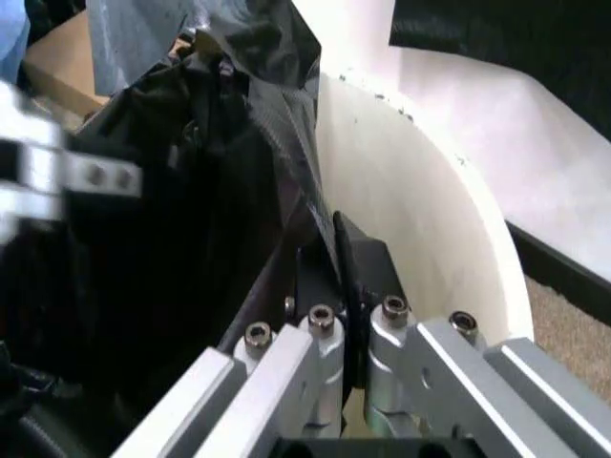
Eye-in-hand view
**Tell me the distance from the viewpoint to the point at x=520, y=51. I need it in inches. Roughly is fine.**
14 in.

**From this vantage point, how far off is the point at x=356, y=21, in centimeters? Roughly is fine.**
45 cm.

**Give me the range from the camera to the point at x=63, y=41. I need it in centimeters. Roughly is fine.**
61 cm.

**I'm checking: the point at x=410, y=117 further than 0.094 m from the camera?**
Yes.

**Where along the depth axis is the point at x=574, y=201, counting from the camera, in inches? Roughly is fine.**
16 in.

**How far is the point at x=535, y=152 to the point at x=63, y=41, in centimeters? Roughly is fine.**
83 cm.

